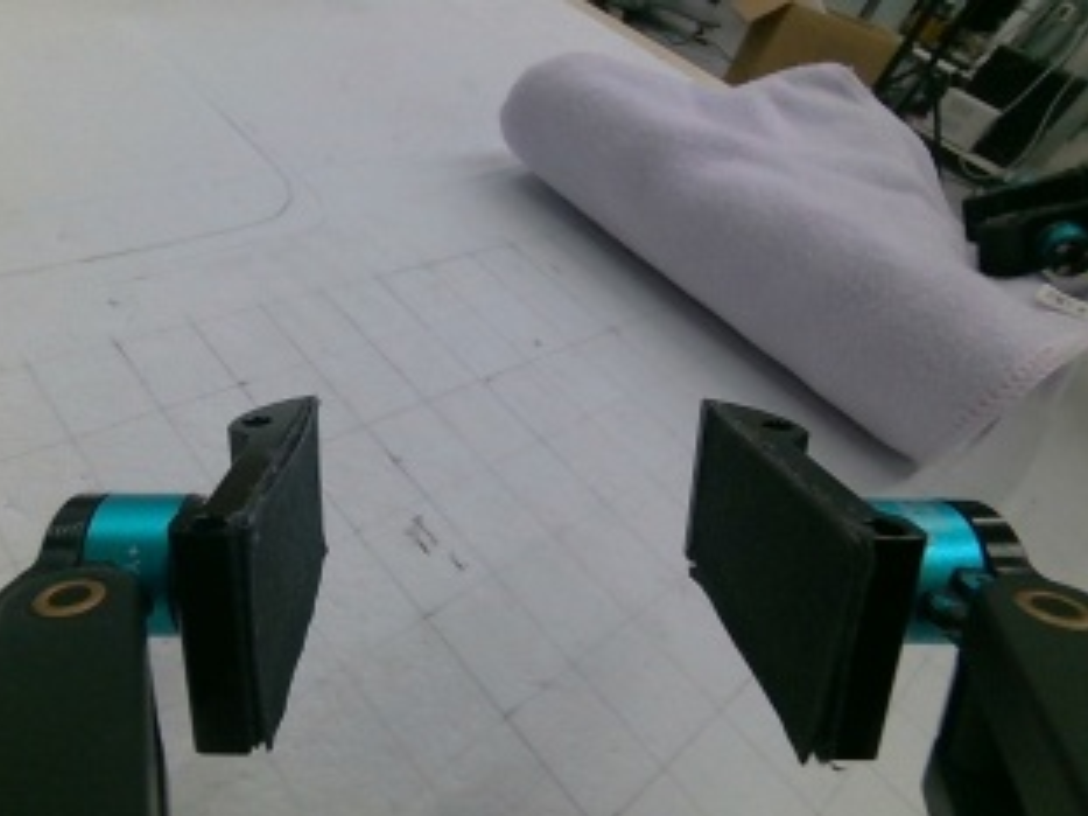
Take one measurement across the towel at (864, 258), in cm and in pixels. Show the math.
True size ≈ 17.5 cm
Edge pixels: (608, 57), (1031, 390)
Size in the image = √((1031 - 608)² + (390 - 57)²) = 538 px
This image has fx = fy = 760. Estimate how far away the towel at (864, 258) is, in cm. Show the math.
Depth = focal length × true size / size in the image = 760 × 17.5 / 538 = 24.7 cm
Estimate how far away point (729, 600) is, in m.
0.09
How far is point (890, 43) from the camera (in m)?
2.34
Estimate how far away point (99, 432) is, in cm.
15.9
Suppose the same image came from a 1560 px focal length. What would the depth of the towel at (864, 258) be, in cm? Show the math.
Depth = focal length × true size / size in the image = 1560 × 17.5 / 538 = 50.7 cm
